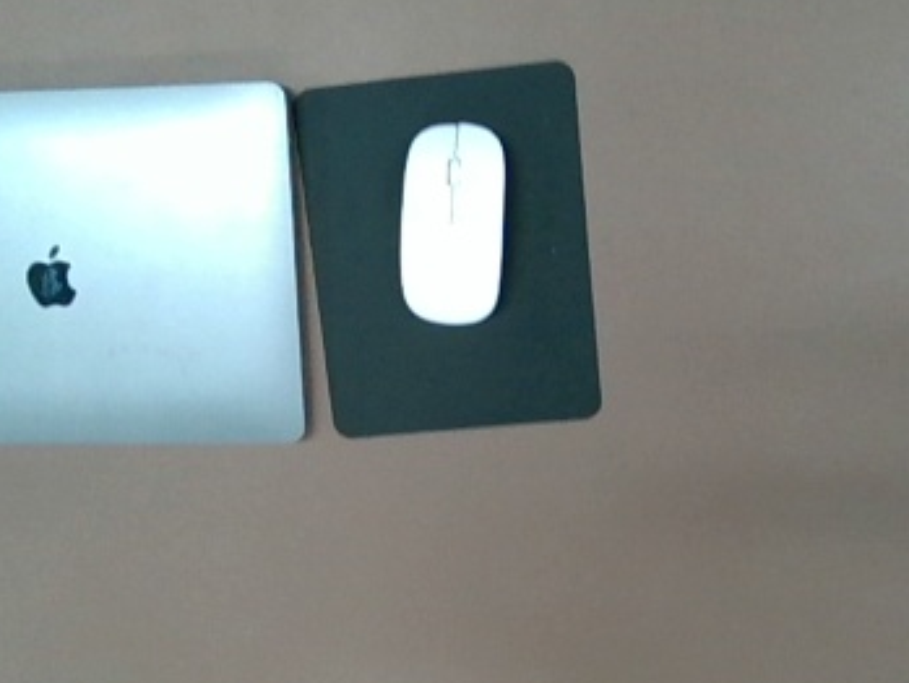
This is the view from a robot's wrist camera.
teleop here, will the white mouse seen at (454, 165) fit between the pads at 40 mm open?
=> no
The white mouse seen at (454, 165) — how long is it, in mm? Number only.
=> 115
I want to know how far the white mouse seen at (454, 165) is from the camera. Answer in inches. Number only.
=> 22.8
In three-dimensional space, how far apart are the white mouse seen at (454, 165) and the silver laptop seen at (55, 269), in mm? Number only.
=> 249
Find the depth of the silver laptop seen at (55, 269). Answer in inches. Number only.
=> 23.8
